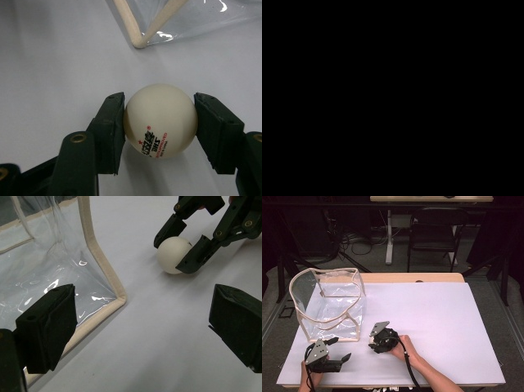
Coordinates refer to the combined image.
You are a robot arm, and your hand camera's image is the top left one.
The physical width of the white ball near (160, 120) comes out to 3.2 cm.
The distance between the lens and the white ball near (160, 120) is 6.9 cm.
